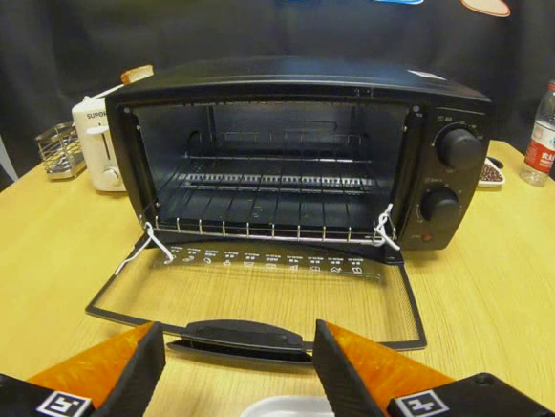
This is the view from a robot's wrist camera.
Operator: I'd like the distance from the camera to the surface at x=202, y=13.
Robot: Close to 56.4 cm.
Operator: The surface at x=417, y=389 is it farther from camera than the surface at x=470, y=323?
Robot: No.
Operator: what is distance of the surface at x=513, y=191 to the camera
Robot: About 41.8 cm from the camera.
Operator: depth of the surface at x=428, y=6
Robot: Depth: 52.2 cm.
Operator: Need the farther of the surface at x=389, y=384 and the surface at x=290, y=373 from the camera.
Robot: My answer is the surface at x=290, y=373.
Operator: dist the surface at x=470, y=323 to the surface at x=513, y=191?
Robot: Somewhere around 32.2 cm.
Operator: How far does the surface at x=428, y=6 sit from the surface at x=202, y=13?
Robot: About 53.5 cm apart.
